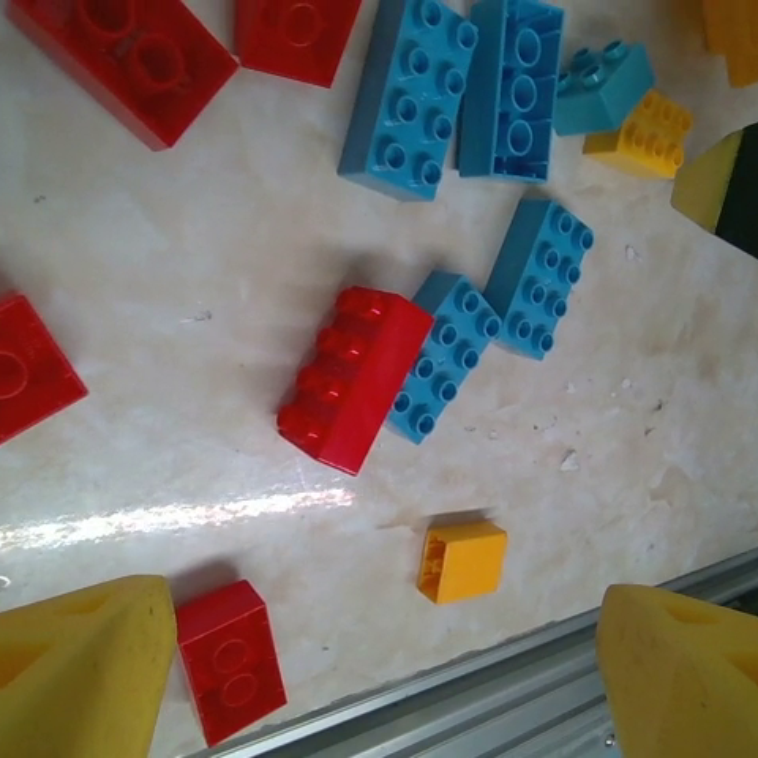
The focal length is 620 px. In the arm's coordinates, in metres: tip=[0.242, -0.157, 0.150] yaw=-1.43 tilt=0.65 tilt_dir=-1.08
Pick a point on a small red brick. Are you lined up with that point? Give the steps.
Small red brick: pixel (228, 660)
Where the gripper would land if it went straight down: (141, 405)
Offset right in the picture ≈ 0.016 m
Offset up in the picture ≈ -0.092 m
Picture right, in the arm's axes = (cos(yaw), sin(yaw)) = (cos(-1.43), sin(-1.43)) = (0.140, -0.990)
Picture up, in the arm's axes = (-sin(yaw), cos(yaw)) = (0.990, 0.140)
Move = offset right × picture right + offset up × picture up = 0.016 × (0.140, -0.990) + (-0.092) × (0.990, 0.140) = (-0.089, -0.029) m
New position = tip + move = (0.242, -0.157) + (-0.089, -0.029) = (0.153, -0.186) m
Distance to move = √((-0.089)² + (-0.029)²) = 0.094 m
Lined up (within 0.02 m)? 0.094 ≥ 0.02, so no
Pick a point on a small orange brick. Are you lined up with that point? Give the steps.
Small orange brick: pixel (460, 562)
Where the gripper would land if it went straight down: (141, 405)
Offset right in the picture ≈ 0.128 m
Offset up in the picture ≈ -0.092 m
Picture right, in the arm's axes = (cos(yaw), sin(yaw)) = (cos(-1.43), sin(-1.43)) = (0.140, -0.990)
Picture up, in the arm's axes = (-sin(yaw), cos(yaw)) = (0.990, 0.140)
Move = offset right × picture right + offset up × picture up = 0.128 × (0.140, -0.990) + (-0.092) × (0.990, 0.140) = (-0.073, -0.140) m
New position = tip + move = (0.242, -0.157) + (-0.073, -0.140) = (0.169, -0.297) m
Distance to move = √((-0.073)² + (-0.140)²) = 0.158 m
Lined up (within 0.02 m)? 0.158 ≥ 0.02, so no
